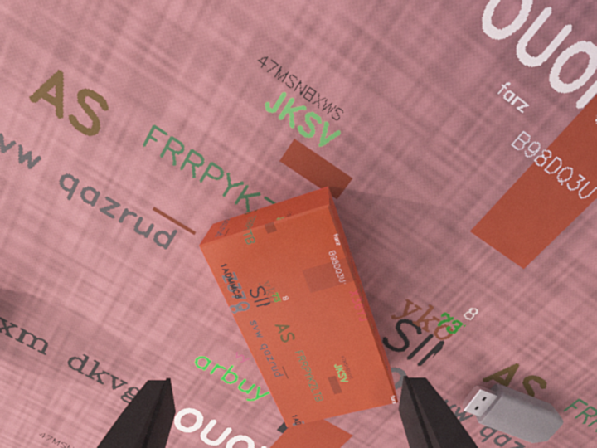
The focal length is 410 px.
Query: Compute the depth of the surface at (305, 182) in camera coordinates.
A: 16.0 cm
B: 25.8 cm
Result: A
Query: Does the surface at (417, 221) lie beyond 7 cm of the camera?
A: No
B: Yes
Result: B
Query: I'm wondering how far the plug at (513, 412) is from the box at (302, 308).
A: 7.9 cm
B: 11.5 cm
C: 16.8 cm
Result: B
Query: How far into the scene is the plug at (513, 412), counting from the camera?
A: 18.7 cm
B: 10.4 cm
Result: A
Query: I'd like the distance from the camera to the box at (302, 308).
A: 34.0 cm
B: 15.5 cm
C: 74.5 cm
Result: B
Query: Can you tell if the surface at (587, 2) is more than 7.2 cm away from the camera?
A: No
B: Yes
Result: B
Query: Please tell me the depth of the surface at (580, 2) as seen from the camera.
A: 6.5 cm
B: 13.2 cm
C: 3.1 cm
D: 1.5 cm
Result: B
